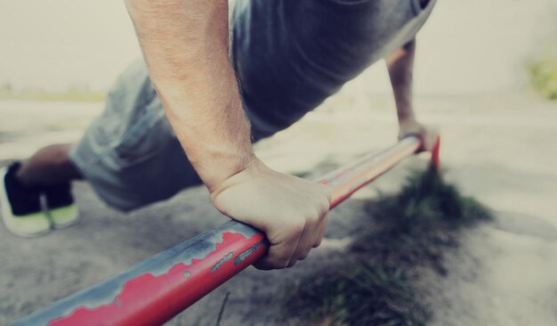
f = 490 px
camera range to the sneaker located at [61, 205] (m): 1.28
